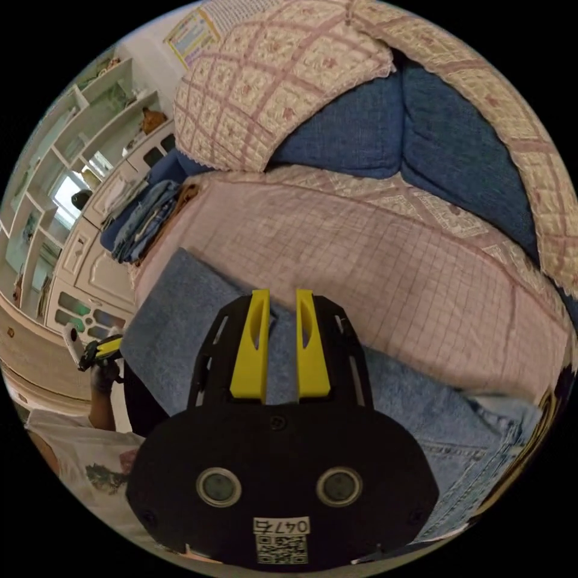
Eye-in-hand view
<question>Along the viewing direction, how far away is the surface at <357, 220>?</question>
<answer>Approximately 282 millimetres.</answer>
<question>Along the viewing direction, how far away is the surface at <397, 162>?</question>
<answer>Approximately 275 millimetres.</answer>
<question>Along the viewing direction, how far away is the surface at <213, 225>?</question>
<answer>Approximately 421 millimetres.</answer>
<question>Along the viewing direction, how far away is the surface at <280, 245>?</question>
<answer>Approximately 314 millimetres.</answer>
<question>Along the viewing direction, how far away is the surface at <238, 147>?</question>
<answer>Approximately 397 millimetres.</answer>
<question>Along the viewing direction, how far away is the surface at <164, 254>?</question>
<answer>Approximately 470 millimetres.</answer>
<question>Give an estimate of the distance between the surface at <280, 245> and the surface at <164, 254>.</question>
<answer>I get 436 millimetres.</answer>
